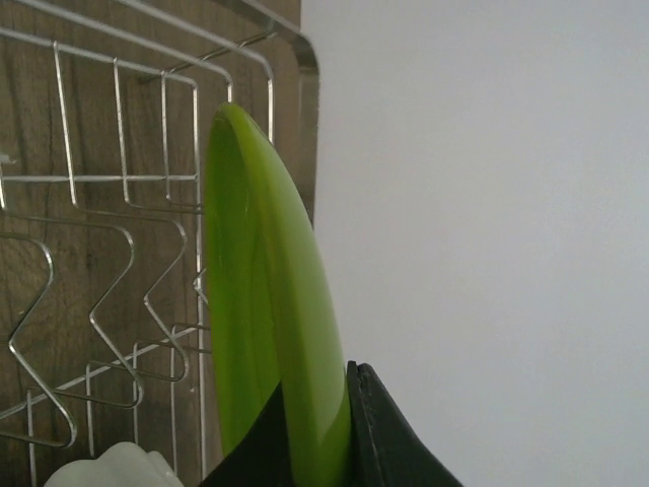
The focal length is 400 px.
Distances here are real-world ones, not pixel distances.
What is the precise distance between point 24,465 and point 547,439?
0.404 metres

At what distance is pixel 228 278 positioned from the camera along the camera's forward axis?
0.166 m

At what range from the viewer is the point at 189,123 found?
29.4 cm

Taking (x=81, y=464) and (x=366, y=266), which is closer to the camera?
(x=81, y=464)

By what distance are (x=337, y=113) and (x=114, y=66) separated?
22.4 centimetres

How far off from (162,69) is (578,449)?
1.515ft

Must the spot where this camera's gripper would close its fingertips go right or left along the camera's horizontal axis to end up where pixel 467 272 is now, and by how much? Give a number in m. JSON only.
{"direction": "right", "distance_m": 0.135}

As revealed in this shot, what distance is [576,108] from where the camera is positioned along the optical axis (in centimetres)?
31.0

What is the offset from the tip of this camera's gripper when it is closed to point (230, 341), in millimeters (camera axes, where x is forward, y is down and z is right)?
(68, 6, -40)

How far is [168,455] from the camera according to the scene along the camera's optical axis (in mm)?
318

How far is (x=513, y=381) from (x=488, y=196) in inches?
6.90

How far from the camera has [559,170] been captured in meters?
0.323

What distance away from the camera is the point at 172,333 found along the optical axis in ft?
0.996

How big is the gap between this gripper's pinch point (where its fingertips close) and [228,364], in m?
0.079

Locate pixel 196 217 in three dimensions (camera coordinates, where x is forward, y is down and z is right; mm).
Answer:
(311, -20, -99)

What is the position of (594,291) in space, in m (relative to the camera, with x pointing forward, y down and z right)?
(0.325, 0.040, 0.226)

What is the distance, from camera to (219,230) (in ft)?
0.543

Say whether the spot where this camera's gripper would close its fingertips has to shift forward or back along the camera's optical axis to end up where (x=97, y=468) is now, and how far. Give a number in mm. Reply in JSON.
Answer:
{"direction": "forward", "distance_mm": 125}

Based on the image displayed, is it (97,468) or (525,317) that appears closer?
(97,468)

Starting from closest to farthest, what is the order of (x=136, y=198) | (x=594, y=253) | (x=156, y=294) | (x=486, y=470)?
(x=136, y=198), (x=156, y=294), (x=594, y=253), (x=486, y=470)

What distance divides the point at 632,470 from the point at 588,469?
0.031 m

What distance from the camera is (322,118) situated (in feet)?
1.365

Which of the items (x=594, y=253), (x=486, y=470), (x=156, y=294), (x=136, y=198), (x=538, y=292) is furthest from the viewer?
(x=486, y=470)

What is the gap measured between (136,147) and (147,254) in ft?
0.238

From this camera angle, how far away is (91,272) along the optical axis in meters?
0.241

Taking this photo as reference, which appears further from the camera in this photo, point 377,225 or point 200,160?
point 377,225

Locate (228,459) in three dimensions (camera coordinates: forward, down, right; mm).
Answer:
(55, 30, -13)
